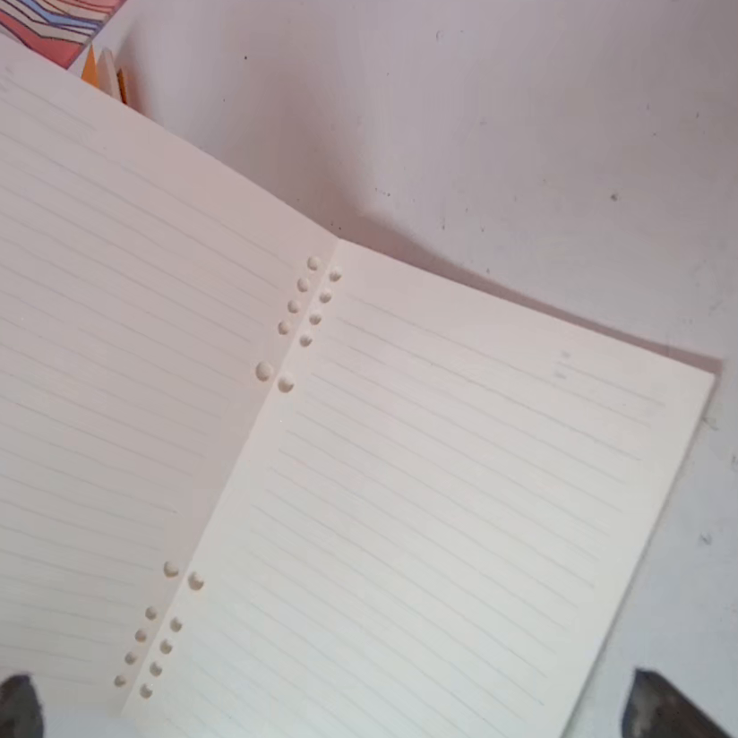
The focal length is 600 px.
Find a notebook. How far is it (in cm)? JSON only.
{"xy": [170, 459], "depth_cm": 26.9}
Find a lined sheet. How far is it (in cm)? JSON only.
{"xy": [433, 521], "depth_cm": 23.7}
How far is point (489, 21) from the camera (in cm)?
24.1
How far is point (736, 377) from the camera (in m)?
0.172
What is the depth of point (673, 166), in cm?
18.7
